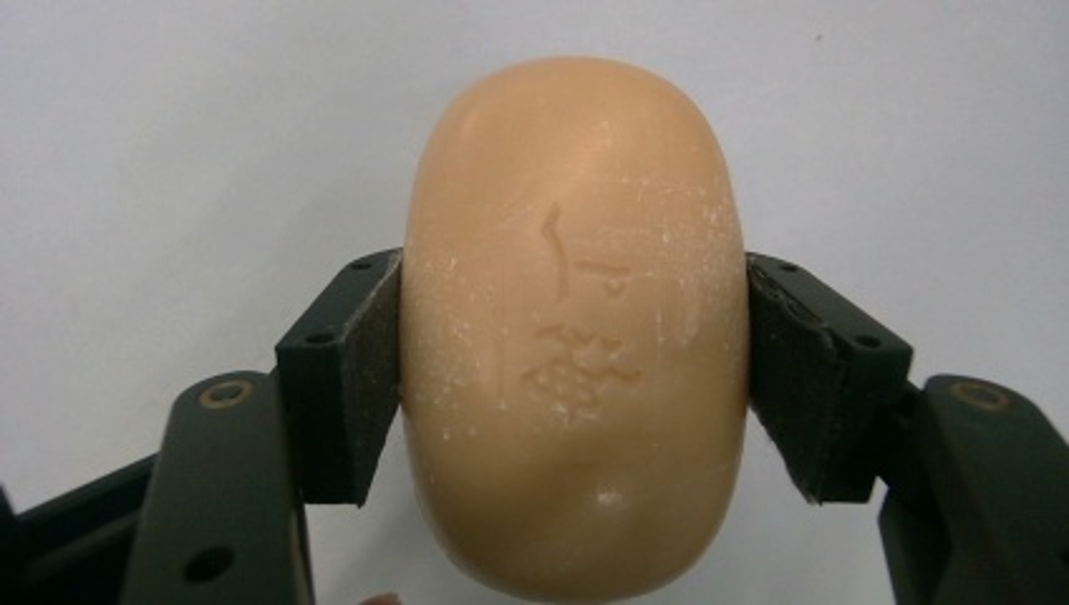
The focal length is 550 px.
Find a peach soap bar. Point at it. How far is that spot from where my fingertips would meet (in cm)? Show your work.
Where the fingertips would meet: at (558, 279), depth ≈ 10.8 cm
Peach soap bar: at (576, 321), depth ≈ 7.7 cm
Forward = object depth − fingertip depth = 7.7 − 10.8 = -3.1 cm
Right of the fingertips ≈ 0.1 cm
Down from the fingertips ≈ 0.7 cm
Straight-line distance = √(forward² + right² + down²) = √((-3.1)² + 0.1² + 0.7²) = 3.2 cm
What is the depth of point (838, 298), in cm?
8.5
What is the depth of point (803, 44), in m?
0.164
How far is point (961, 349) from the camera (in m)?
0.151
